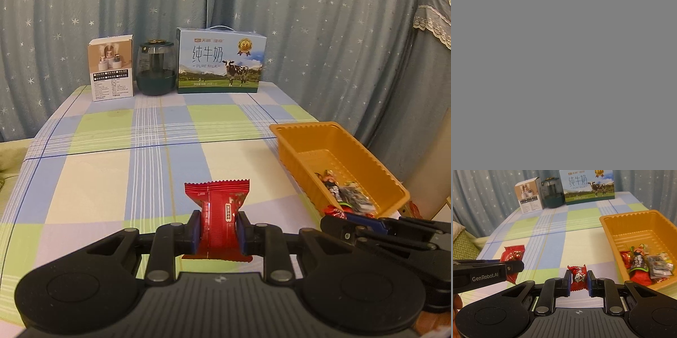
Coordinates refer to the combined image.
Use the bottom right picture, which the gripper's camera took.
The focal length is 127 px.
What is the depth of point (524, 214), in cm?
69.1
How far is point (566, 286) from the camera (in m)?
0.093
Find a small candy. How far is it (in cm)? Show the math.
Location: (578, 275)
Endpoints: (576, 265), (579, 290)
Size in the image = sqrt((579 - 576)^2 + (290 - 265)^2) = 25 px
Real size: about 2.9 cm
Depth = focal length * real size / size in the image = 127 * 2.9 / 25 = 14.7 cm
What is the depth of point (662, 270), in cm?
21.3
